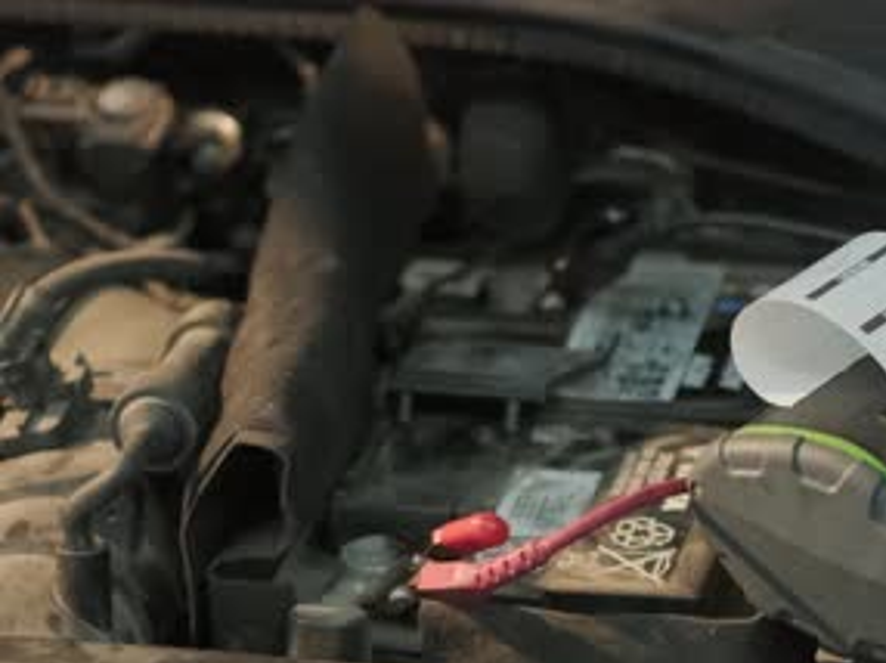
- Check whether the width of the red cable @ (534, 549) is under 0.8 inches. (Y/N)
- Y.
- Let me know the depth of the red cable @ (534, 549).
- About 43.9 inches.
